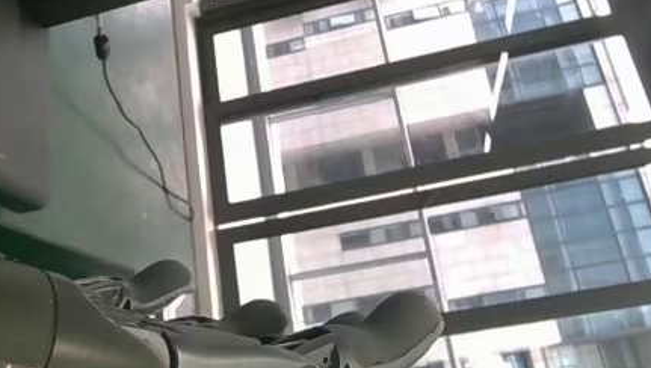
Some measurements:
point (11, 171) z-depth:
43.4 centimetres
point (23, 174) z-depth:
44.6 centimetres
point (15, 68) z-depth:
45.6 centimetres
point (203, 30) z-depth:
378.7 centimetres
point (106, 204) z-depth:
65.5 centimetres
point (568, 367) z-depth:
275.8 centimetres
